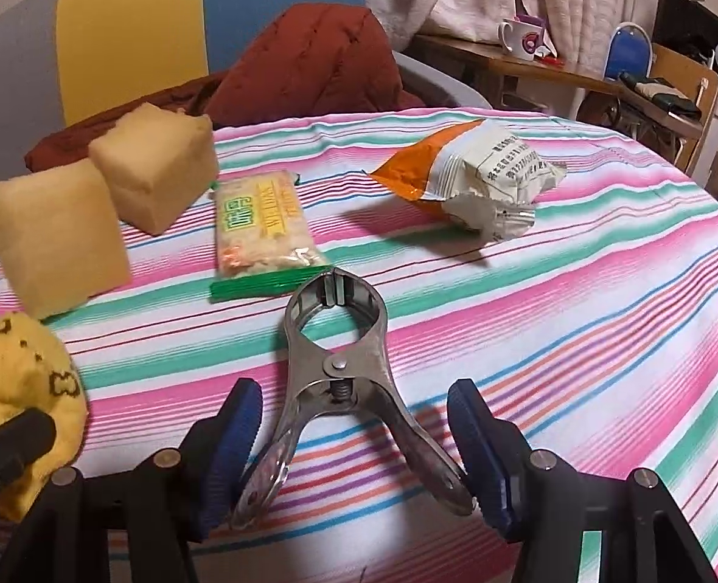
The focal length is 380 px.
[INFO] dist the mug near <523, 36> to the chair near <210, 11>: 71cm
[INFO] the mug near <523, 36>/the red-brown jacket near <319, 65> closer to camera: the red-brown jacket
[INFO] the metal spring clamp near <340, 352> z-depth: 13cm
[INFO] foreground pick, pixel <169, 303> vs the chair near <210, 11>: pixel <169, 303>
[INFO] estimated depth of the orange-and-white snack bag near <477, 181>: 18cm
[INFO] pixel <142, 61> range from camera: 61cm
